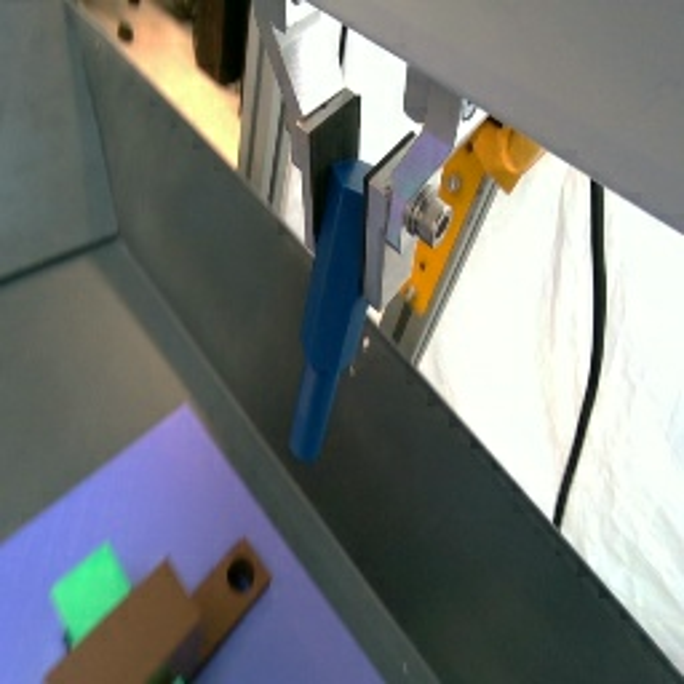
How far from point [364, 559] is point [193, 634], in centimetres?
About 19.1 cm
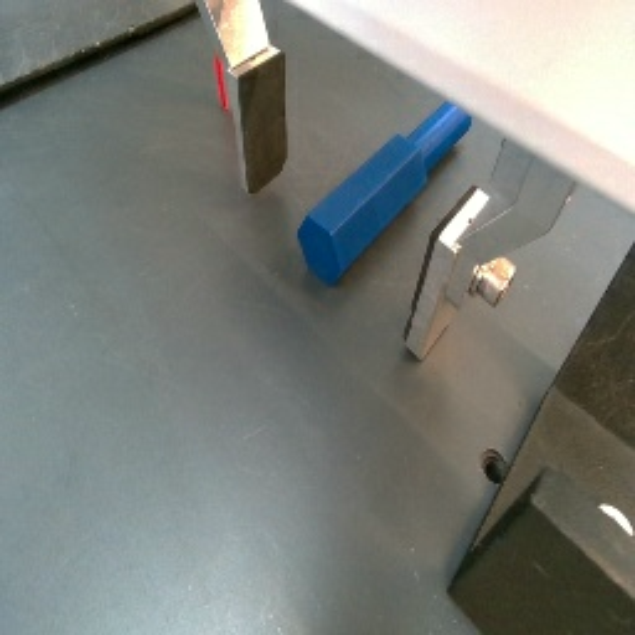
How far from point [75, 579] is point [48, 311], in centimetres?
About 7.7 cm
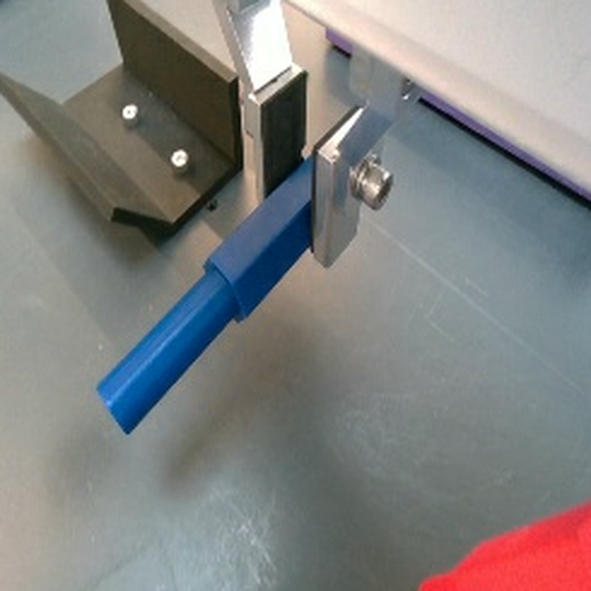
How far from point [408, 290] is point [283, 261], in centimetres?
About 8.9 cm
